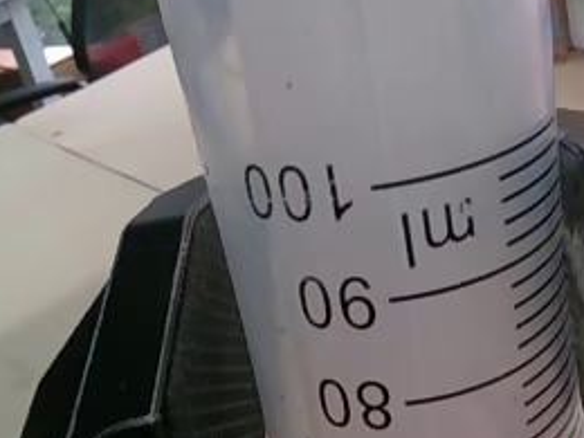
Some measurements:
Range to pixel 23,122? 24.9 in.
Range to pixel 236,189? 3.0 in.
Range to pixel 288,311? 3.0 in.
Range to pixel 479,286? 3.0 in.
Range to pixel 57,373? 2.7 in.
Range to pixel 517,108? 2.8 in.
